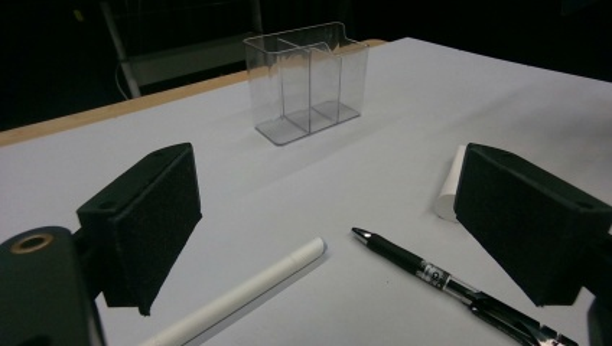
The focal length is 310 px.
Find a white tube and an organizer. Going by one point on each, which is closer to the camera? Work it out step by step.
White tube: at (188, 327), depth ≈ 17.8 cm
Organizer: at (306, 62), depth ≈ 30.8 cm
Compare the depths: 17.8 < 30.8
Answer: white tube
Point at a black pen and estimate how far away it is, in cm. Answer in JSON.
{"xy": [517, 325], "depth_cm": 17.4}
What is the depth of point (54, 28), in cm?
134.3
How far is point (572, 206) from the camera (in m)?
0.061
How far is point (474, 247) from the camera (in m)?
0.228
